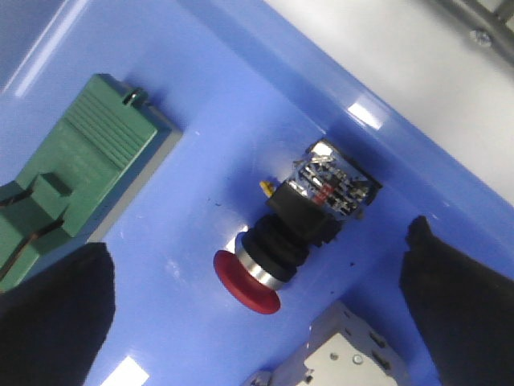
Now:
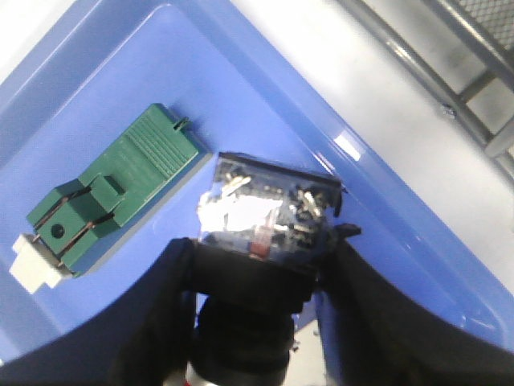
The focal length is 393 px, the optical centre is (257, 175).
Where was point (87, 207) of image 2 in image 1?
[28, 216]
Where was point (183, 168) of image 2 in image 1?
[140, 153]
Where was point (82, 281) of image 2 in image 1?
hidden
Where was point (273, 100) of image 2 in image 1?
[249, 55]
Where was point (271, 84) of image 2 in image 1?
[242, 32]
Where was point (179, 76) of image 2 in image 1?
[131, 40]
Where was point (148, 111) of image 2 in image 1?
[90, 84]
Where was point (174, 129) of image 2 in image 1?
[124, 104]
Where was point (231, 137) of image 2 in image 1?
[204, 110]
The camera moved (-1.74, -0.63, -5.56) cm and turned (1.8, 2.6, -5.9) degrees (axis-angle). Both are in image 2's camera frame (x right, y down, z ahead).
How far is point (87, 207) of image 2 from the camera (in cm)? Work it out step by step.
In image 1: (28, 216)
Lens distortion: small
With the camera's turn undone = (28, 216) rotated by (-1.8, -2.6, 5.9) degrees = (-1, 204)
Shift in x = -1 - 87 = -88 px
Pixels from centre = -1 - 257 = -258 px
Depth = (focal length * move right - pixels from centre * move ahead) / shift = (393 * (-1.74) - (-258) * (-5.56)) / (-88) = (-683.82 - 1434.48) / (-88) = -2118.3 / (-88) = 24.1 cm
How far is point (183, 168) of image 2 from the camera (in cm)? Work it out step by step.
In image 1: (140, 153)
Lens distortion: small
With the camera's turn undone = (140, 153) rotated by (-1.8, -2.6, 5.9) degrees = (123, 152)
Shift in x = 123 - 183 = -60 px
Pixels from centre = 123 - 257 = -134 px
Depth = (focal length * move right - pixels from centre * move ahead) / shift = (393 * (-1.74) - (-134) * (-5.56)) / (-60) = (-683.82 - 745.04) / (-60) = -1428.86 / (-60) = 23.8 cm
